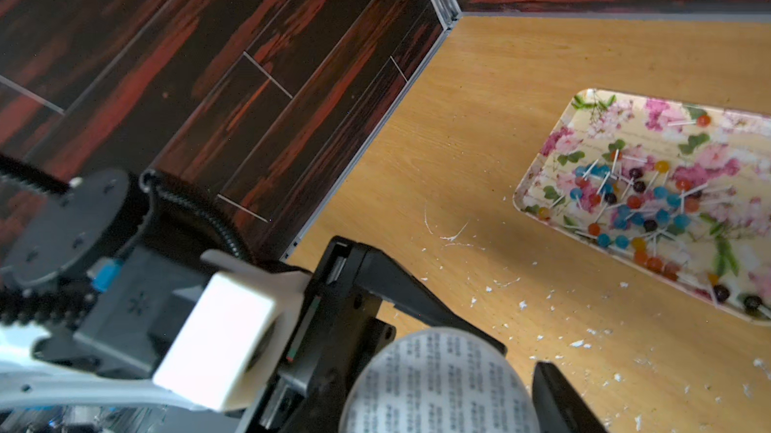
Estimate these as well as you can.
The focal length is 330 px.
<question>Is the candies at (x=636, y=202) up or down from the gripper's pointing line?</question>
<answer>down</answer>
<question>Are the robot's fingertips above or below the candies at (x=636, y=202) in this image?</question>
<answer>below</answer>
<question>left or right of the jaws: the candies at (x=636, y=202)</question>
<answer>right</answer>
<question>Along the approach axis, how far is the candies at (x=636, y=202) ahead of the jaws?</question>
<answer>approx. 29.3 cm</answer>
